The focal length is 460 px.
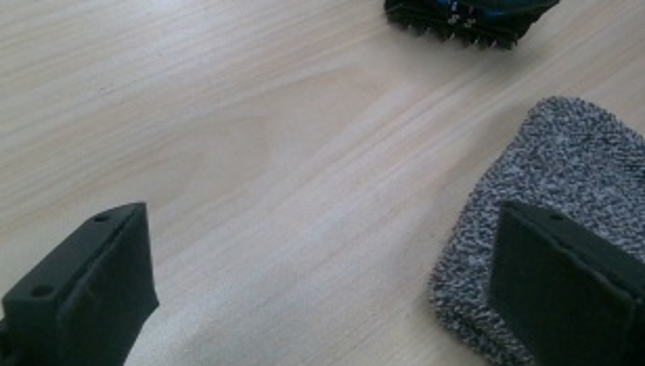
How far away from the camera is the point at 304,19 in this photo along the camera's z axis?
0.708 feet

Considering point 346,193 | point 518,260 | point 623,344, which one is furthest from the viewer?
point 346,193

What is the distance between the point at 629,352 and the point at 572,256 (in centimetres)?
1.6

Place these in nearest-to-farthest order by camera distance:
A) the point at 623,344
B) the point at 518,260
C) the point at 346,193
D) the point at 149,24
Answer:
the point at 623,344 < the point at 518,260 < the point at 346,193 < the point at 149,24

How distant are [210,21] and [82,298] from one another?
6.68 inches

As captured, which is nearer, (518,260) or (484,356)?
(518,260)

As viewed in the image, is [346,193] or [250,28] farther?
[250,28]

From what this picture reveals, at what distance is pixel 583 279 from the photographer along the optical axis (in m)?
0.075

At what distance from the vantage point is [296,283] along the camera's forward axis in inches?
5.96

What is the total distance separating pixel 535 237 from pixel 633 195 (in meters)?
0.117

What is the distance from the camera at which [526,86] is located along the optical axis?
213mm

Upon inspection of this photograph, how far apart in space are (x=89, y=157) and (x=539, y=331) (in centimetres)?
15.3

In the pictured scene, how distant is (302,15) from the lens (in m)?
0.217

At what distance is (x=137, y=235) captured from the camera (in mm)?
88

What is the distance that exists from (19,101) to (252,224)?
107 mm

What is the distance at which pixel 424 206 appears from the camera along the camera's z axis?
0.174 metres

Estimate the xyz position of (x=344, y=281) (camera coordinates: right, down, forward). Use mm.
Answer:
(7, 33, 154)

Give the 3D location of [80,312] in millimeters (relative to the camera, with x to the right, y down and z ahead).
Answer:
(-37, 20, 65)

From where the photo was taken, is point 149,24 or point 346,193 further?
point 149,24

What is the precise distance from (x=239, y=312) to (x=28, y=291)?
0.289ft

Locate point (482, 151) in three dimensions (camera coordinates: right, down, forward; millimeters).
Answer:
(64, -12, 191)

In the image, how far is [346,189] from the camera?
6.80 inches

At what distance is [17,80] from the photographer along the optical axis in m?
0.175
